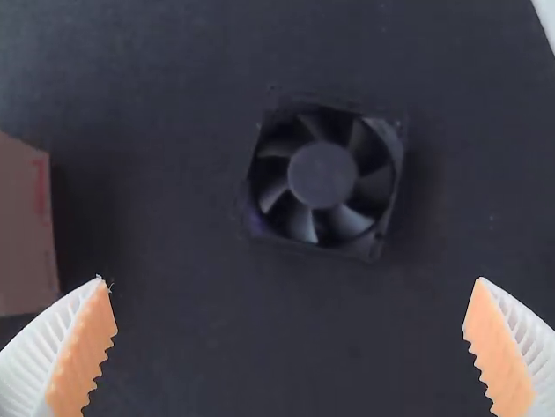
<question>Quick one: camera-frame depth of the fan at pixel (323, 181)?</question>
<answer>~29.7 centimetres</answer>
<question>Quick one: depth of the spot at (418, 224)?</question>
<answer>~31.8 centimetres</answer>
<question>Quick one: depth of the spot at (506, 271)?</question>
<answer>~30.6 centimetres</answer>
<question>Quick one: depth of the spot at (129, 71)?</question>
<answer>~36.0 centimetres</answer>
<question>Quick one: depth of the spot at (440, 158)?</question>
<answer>~32.4 centimetres</answer>
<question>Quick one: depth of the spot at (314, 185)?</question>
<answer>~29.7 centimetres</answer>
